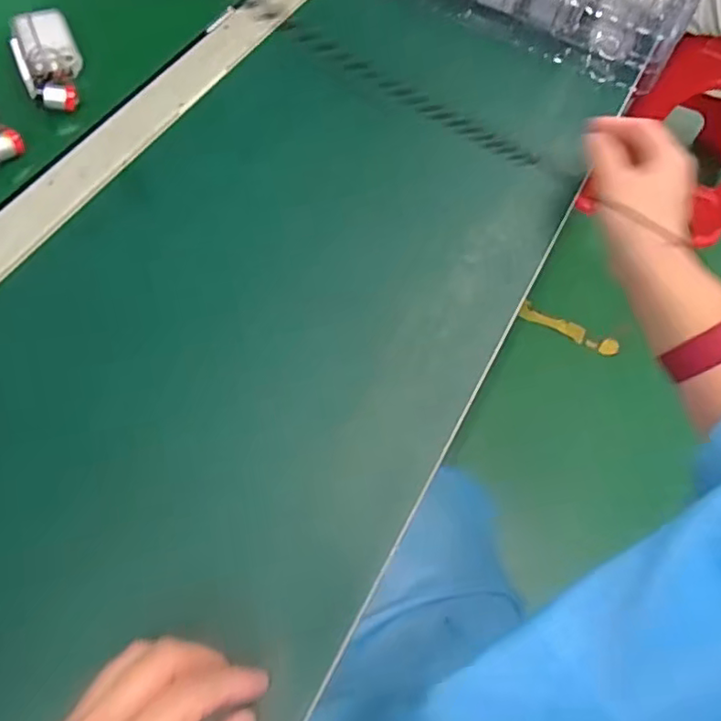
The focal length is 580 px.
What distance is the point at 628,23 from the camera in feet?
1.573

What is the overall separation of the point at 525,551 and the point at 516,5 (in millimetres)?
693

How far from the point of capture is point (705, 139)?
1.511 meters

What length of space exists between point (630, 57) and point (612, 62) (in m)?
0.021

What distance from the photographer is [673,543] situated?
12.80 inches

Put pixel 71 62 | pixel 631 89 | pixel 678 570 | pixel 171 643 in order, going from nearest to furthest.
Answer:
pixel 171 643 < pixel 678 570 < pixel 71 62 < pixel 631 89

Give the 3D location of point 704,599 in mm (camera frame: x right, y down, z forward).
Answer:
(172, 118, 303)

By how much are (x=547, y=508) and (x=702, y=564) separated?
22.27 inches

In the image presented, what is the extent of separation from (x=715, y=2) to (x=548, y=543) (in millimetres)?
927

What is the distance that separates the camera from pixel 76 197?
39.5 centimetres

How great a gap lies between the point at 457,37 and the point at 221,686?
56.2cm

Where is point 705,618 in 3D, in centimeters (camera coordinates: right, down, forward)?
(16.9, 12.5, 29.8)

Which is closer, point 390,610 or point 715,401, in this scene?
point 715,401

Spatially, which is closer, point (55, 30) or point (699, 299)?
point (699, 299)

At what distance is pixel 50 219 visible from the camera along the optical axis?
388 millimetres

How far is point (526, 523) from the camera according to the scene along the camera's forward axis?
867mm

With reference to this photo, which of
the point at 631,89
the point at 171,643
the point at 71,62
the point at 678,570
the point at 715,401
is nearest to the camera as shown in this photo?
the point at 171,643

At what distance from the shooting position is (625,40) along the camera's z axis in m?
0.491

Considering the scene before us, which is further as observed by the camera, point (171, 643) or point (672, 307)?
point (672, 307)

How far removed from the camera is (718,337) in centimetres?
34.8

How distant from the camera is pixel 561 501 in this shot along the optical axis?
85.2cm

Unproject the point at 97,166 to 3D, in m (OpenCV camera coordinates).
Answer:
(-0.190, -0.141, 0.406)
